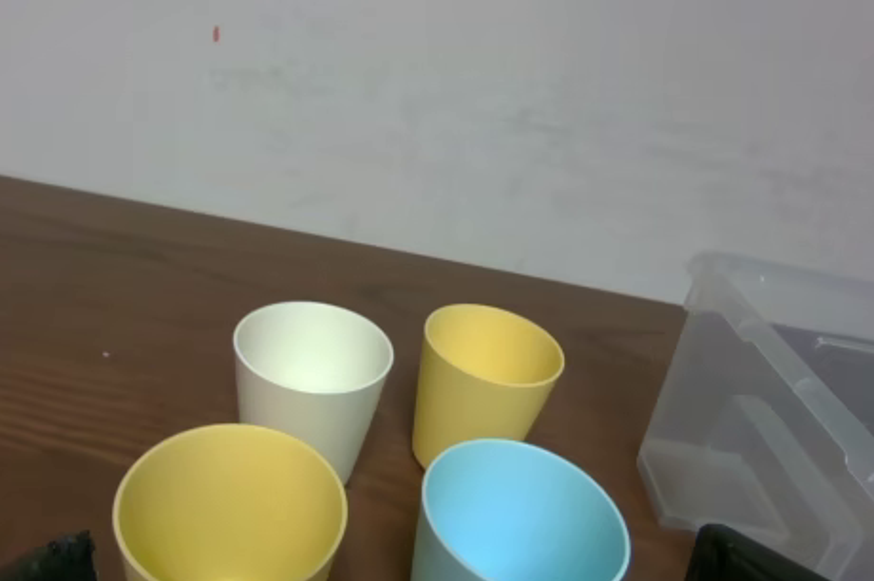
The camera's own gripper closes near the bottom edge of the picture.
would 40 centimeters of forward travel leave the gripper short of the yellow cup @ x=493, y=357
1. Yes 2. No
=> 2. No
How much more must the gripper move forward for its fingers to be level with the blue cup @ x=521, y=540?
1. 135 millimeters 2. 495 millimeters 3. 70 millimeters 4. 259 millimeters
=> 1. 135 millimeters
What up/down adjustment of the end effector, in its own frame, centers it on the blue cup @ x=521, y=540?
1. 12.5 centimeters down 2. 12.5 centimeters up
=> 1. 12.5 centimeters down
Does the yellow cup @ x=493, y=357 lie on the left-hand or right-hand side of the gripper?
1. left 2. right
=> 2. right
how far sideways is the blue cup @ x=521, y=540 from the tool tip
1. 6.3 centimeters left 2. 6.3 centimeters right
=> 2. 6.3 centimeters right
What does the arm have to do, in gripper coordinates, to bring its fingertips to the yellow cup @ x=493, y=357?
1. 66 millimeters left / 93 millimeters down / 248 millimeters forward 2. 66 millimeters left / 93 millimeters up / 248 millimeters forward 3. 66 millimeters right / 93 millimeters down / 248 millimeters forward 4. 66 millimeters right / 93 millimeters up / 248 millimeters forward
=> 3. 66 millimeters right / 93 millimeters down / 248 millimeters forward
